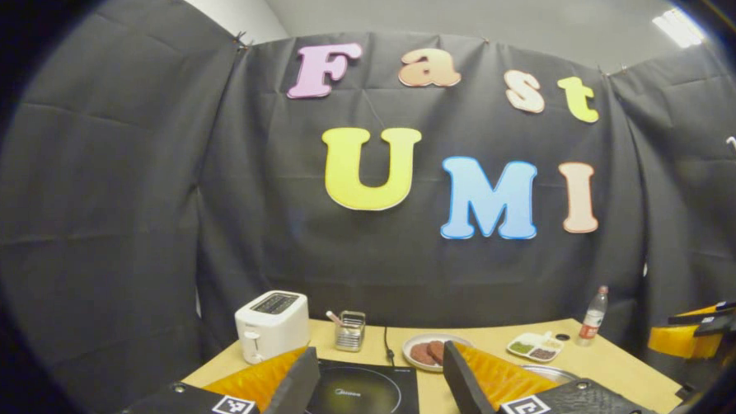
Query: Could you work out the distance between the surface at x=535, y=389 and the surface at x=502, y=61?
A. 136.0 cm
B. 76.0 cm
C. 243.4 cm
D. 435.5 cm
Result: A. 136.0 cm
Query: In this picture, how far from the camera is the surface at x=520, y=232?
A. 134.0 cm
B. 89.0 cm
Result: B. 89.0 cm
Query: Is the surface at x=353, y=43 nearer than 76 cm to the camera or not?
A. Yes
B. No
Result: B. No
Query: How far does the camera sit from the surface at x=502, y=61?
A. 94.8 cm
B. 367.8 cm
C. 724.2 cm
D. 186.8 cm
Result: A. 94.8 cm
